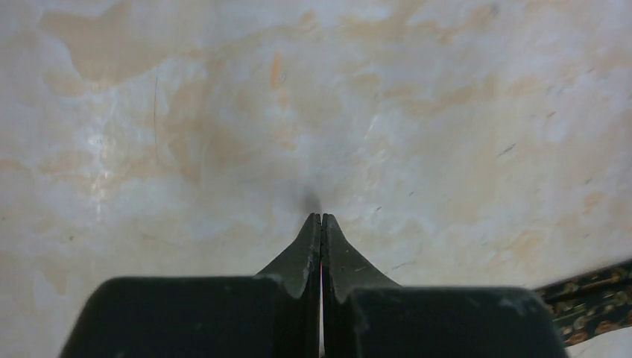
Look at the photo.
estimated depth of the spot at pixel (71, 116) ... 12.6 cm
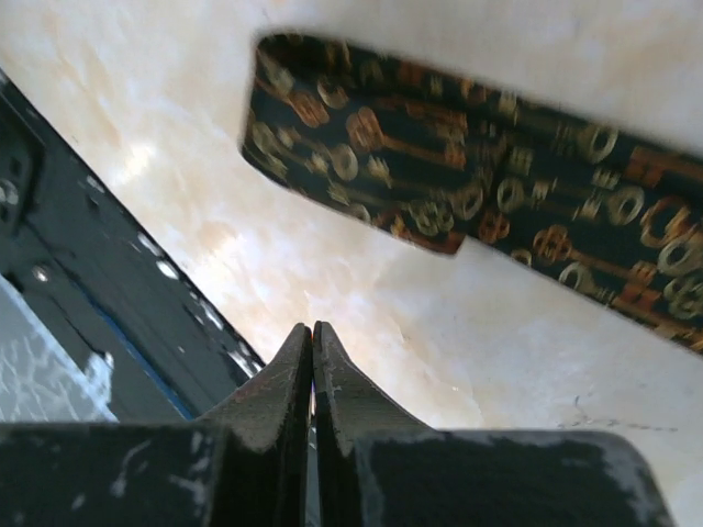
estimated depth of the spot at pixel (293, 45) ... 15.6 cm
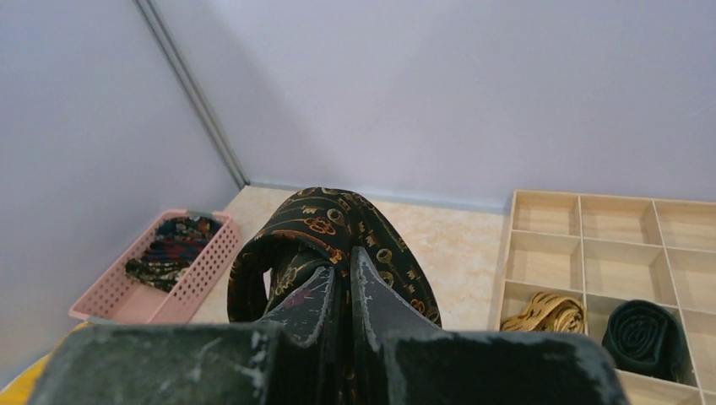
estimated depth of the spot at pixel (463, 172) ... 75.3 cm
